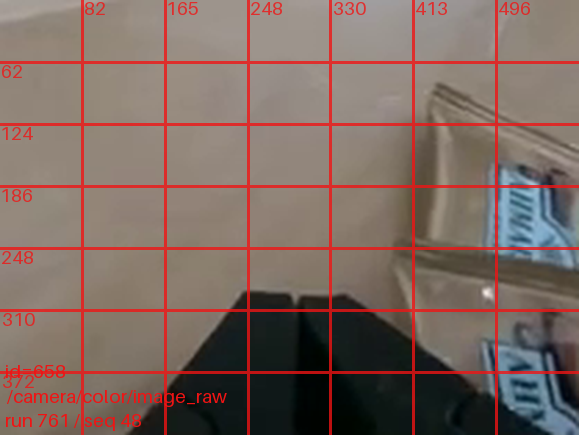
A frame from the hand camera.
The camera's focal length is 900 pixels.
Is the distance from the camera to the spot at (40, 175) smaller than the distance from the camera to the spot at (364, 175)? Yes.
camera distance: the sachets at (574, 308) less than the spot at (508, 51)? Yes.
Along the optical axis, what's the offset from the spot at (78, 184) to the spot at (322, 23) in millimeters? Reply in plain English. 50 mm farther.
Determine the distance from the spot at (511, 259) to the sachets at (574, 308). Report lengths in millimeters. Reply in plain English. Around 12 mm, point to point.
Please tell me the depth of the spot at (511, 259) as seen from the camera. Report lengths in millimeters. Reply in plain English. 152 mm.
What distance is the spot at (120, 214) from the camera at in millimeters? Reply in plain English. 134 mm from the camera.
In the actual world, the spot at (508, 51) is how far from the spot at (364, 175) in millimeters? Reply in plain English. Roughly 65 mm.
